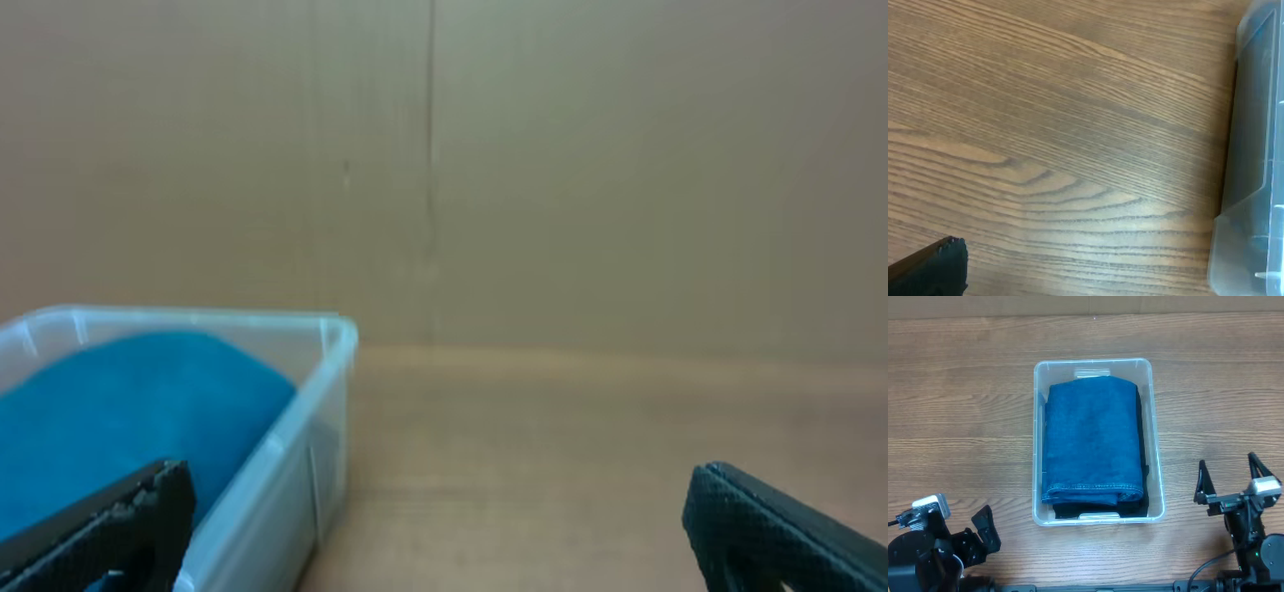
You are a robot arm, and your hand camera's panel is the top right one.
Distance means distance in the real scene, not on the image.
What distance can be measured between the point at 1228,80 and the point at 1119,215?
0.701ft

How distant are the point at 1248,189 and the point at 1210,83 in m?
0.16

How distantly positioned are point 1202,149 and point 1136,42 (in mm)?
148

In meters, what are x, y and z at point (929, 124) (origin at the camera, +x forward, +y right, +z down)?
(0.338, -0.146, -0.023)

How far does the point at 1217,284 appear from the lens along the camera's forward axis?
0.30 meters

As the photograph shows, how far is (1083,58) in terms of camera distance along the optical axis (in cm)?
38.0

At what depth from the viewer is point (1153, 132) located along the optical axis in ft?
1.17

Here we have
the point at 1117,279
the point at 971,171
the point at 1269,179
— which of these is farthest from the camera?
the point at 971,171

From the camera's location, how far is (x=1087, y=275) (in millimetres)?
305

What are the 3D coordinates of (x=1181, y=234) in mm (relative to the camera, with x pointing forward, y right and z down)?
(324, 94, 84)

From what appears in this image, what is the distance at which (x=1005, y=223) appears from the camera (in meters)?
0.31

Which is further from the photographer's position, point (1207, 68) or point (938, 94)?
point (1207, 68)

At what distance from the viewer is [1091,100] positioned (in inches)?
14.32

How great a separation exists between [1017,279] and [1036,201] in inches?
2.68

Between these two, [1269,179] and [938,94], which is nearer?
[1269,179]

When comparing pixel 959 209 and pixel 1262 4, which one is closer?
pixel 959 209

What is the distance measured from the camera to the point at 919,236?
304mm

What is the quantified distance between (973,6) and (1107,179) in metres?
0.24

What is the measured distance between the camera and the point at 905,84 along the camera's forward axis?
349 millimetres

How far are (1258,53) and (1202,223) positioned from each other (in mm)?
184

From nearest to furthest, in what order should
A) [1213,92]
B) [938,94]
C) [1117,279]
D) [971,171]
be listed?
[1117,279] < [971,171] < [938,94] < [1213,92]

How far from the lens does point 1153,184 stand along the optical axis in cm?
33.8

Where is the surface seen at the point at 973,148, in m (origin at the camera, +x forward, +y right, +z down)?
(0.334, -0.105, 0.000)
